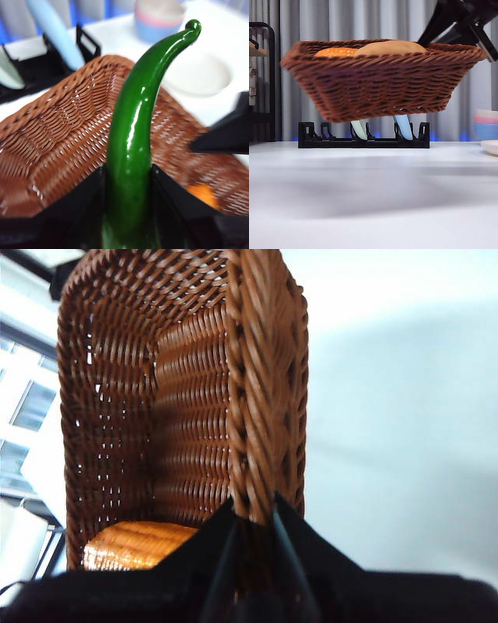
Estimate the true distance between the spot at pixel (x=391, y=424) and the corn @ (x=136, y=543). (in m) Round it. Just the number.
0.23
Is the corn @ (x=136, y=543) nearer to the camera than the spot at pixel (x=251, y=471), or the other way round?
spot at pixel (x=251, y=471)
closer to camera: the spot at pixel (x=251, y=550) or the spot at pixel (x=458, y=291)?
spot at pixel (x=251, y=550)
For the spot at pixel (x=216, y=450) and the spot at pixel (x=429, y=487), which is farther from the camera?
spot at pixel (x=429, y=487)
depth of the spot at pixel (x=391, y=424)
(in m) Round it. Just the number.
0.32
